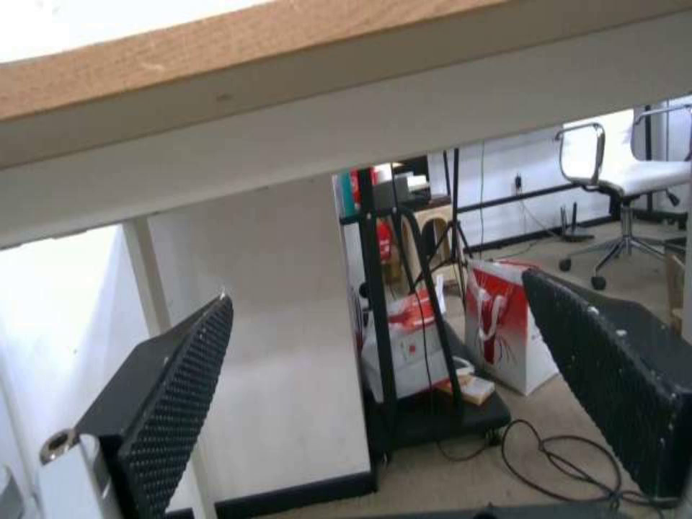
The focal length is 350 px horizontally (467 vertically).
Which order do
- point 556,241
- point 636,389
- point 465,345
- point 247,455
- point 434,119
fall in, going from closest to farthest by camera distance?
point 636,389, point 434,119, point 247,455, point 465,345, point 556,241

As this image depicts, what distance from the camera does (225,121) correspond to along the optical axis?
0.910 ft

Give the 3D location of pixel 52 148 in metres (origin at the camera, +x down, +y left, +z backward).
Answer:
(-0.065, 0.219, -0.260)

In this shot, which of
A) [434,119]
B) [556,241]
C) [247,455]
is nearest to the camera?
[434,119]

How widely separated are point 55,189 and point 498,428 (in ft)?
3.76

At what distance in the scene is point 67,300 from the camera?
89.1cm

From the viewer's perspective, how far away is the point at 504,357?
4.133 feet

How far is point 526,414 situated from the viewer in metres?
1.13

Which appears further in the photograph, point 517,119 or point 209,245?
point 209,245

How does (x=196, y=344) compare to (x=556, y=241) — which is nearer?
(x=196, y=344)

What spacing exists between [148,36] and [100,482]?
0.18 meters

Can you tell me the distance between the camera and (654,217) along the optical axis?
263.2cm

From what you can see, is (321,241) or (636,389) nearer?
(636,389)

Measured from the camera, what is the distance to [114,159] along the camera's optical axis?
283 millimetres

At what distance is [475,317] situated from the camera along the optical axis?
1.36 meters

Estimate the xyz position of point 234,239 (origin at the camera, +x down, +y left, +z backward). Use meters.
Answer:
(-0.044, 0.274, -0.871)

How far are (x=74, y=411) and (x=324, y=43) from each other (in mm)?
1101

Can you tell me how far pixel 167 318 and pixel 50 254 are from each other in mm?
349

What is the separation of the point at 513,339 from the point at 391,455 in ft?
1.72

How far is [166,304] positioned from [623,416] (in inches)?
34.67

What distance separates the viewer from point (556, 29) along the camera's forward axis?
23.8 cm

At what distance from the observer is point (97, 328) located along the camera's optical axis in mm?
903

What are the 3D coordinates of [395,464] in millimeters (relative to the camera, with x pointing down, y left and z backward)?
(451, -150, -1047)
